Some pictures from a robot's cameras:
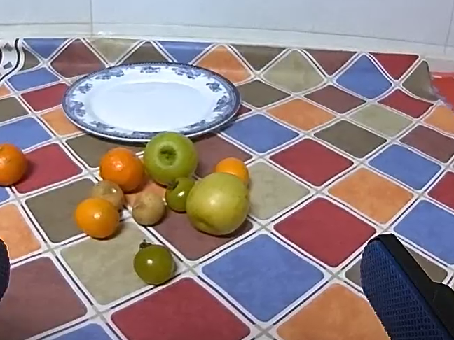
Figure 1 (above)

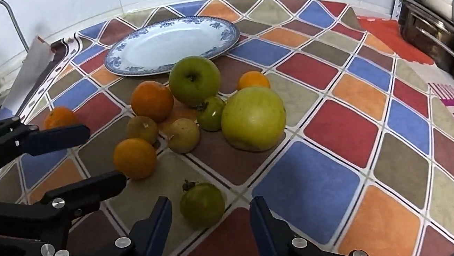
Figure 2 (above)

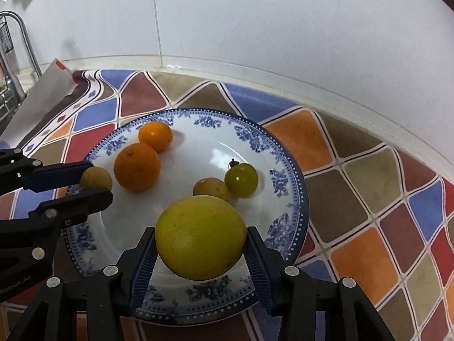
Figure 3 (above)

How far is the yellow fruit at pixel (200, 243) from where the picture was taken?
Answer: around 95 mm
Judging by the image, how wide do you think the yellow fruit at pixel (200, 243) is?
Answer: around 48 mm
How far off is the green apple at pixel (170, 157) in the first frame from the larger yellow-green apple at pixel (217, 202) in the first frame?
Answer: around 75 mm
